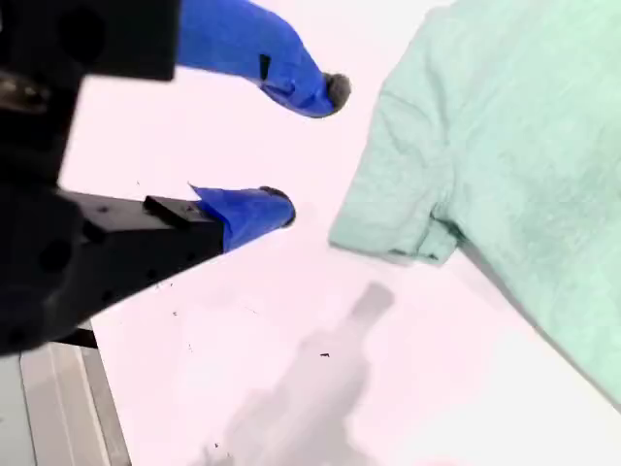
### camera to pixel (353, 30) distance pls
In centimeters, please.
About 26.1 cm

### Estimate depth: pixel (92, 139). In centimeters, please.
About 43.4 cm

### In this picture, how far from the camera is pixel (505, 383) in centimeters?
About 15.6 cm

